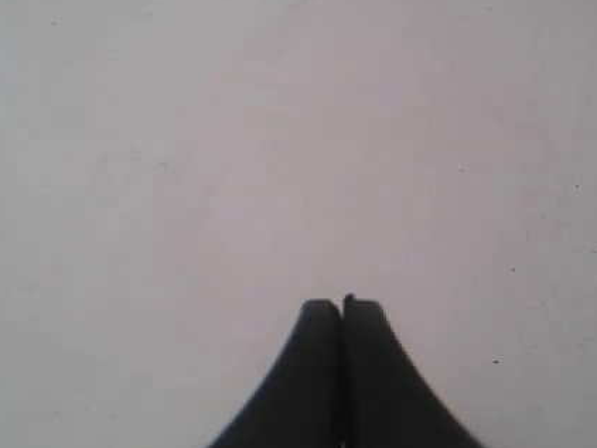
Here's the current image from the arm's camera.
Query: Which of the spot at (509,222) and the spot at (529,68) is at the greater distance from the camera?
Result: the spot at (529,68)
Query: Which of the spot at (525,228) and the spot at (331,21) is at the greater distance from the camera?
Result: the spot at (331,21)
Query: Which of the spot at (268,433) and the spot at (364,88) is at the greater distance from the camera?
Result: the spot at (364,88)
